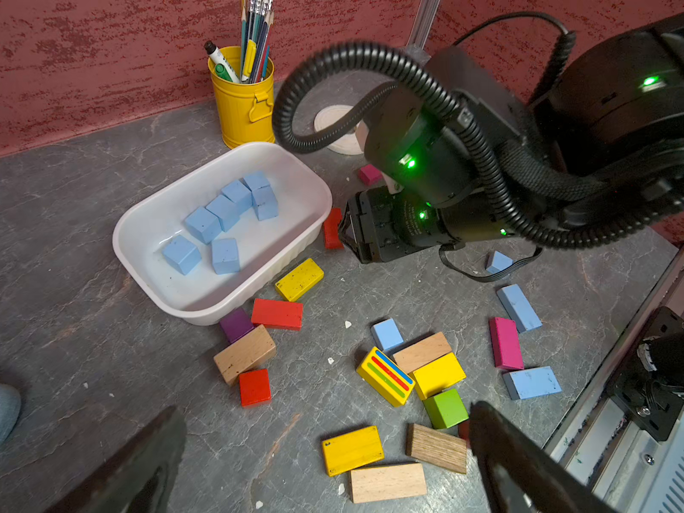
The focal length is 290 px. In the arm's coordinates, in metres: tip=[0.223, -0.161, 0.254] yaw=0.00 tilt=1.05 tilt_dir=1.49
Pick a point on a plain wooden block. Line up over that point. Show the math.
Plain wooden block: pixel (397, 482)
Spot straight below the gripper: (297, 440)
Gap right in the picture ~ 0.100 m
Gap up in the picture ~ -0.034 m
Picture right, in the arm's axes = (cos(yaw), sin(yaw)) = (cos(0.00), sin(0.00)) = (1.000, 0.000)
Picture up, in the arm's axes = (-sin(yaw), cos(yaw)) = (0.000, 1.000)
Move = gap right * picture right + gap up * picture up = 0.100 * (1.000, 0.000) + (-0.034) * (0.000, 1.000) = (0.100, -0.034) m
New position = tip + move = (0.223, -0.161) + (0.100, -0.034) = (0.323, -0.195) m
Distance to move = sqrt(0.100**2 + (-0.034)**2) = 0.106 m
Lined up before moving (within 0.02 m)? 0.106 >= 0.02, so no
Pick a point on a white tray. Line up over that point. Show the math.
White tray: pixel (200, 296)
Spot straight below the gripper: (297, 440)
Gap right in the picture ~ -0.127 m
Gap up in the picture ~ 0.143 m
Picture right, in the arm's axes = (cos(yaw), sin(yaw)) = (cos(0.00), sin(0.00)) = (1.000, 0.000)
Picture up, in the arm's axes = (-sin(yaw), cos(yaw)) = (0.000, 1.000)
Move = gap right * picture right + gap up * picture up = -0.127 * (1.000, 0.000) + 0.143 * (0.000, 1.000) = (-0.127, 0.143) m
New position = tip + move = (0.223, -0.161) + (-0.127, 0.143) = (0.096, -0.018) m
Distance to move = sqrt((-0.127)**2 + 0.143**2) = 0.191 m
Lined up before moving (within 0.02 m)? 0.191 >= 0.02, so no
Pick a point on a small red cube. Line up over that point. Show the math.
Small red cube: pixel (255, 385)
Spot straight below the gripper: (297, 440)
Gap right in the picture ~ -0.046 m
Gap up in the picture ~ 0.044 m
Picture right, in the arm's axes = (cos(yaw), sin(yaw)) = (cos(0.00), sin(0.00)) = (1.000, 0.000)
Picture up, in the arm's axes = (-sin(yaw), cos(yaw)) = (0.000, 1.000)
Move = gap right * picture right + gap up * picture up = -0.046 * (1.000, 0.000) + 0.044 * (0.000, 1.000) = (-0.046, 0.044) m
New position = tip + move = (0.223, -0.161) + (-0.046, 0.044) = (0.177, -0.117) m
Distance to move = sqrt((-0.046)**2 + 0.044**2) = 0.064 m
Lined up before moving (within 0.02 m)? 0.064 >= 0.02, so no
